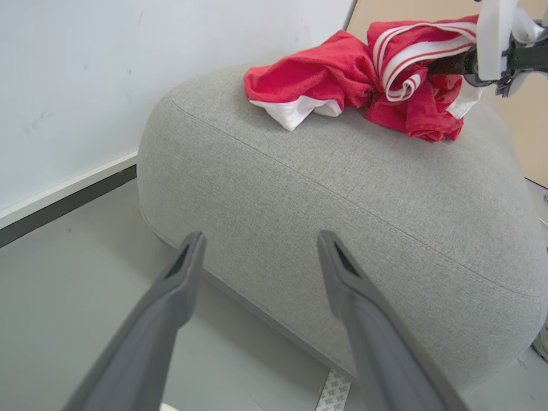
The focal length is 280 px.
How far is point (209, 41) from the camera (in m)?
0.687
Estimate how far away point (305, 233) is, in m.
0.311
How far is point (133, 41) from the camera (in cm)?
52.0
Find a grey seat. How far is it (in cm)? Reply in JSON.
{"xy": [346, 188], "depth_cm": 30.1}
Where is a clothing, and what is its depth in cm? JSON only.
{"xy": [346, 80], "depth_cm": 30.0}
